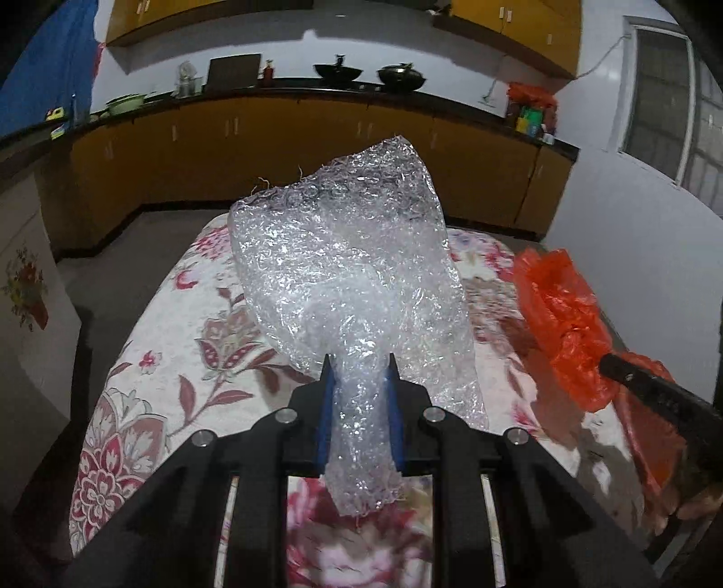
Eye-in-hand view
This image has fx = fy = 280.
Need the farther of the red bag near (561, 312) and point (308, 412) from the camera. the red bag near (561, 312)
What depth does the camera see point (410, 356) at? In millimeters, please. 126 mm
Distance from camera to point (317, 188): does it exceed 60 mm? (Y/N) Y
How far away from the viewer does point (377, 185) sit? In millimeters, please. 146 mm
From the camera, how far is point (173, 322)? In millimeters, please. 241 mm
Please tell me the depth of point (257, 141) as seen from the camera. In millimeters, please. 1315 mm
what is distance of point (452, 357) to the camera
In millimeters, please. 132 mm
